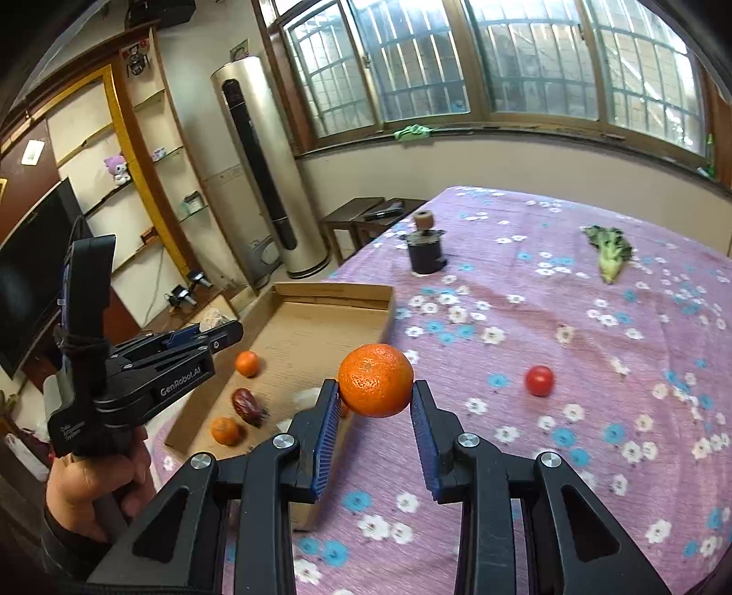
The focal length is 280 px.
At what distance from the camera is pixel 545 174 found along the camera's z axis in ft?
3.22

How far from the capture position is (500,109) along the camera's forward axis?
1041 mm

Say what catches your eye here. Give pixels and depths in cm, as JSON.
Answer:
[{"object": "purple flowered tablecloth", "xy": [595, 348], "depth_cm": 24.0}, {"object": "orange", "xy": [376, 380], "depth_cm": 10.9}, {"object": "leafy green vegetable", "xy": [609, 252], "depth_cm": 33.5}, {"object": "red tomato", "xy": [539, 380], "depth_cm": 23.2}]

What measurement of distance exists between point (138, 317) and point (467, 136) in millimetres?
2372

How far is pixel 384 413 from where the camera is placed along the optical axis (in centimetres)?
11.0

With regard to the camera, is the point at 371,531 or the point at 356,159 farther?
the point at 356,159

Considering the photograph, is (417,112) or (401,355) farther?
(417,112)

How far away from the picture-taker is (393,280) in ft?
1.46

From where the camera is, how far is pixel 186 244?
5.273ft

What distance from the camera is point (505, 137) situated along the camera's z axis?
0.99 m

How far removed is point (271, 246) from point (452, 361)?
221.5 cm

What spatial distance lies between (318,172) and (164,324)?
60.28 inches

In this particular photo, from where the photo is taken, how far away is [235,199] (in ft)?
6.10

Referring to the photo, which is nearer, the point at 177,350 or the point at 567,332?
the point at 177,350

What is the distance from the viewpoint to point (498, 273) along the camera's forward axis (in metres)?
0.40

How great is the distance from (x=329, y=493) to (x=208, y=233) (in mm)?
2058

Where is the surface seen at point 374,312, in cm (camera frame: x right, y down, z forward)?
(0.1, -0.4, 39.2)

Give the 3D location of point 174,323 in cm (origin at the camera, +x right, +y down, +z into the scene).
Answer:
(-125.5, 4.9, 146.3)
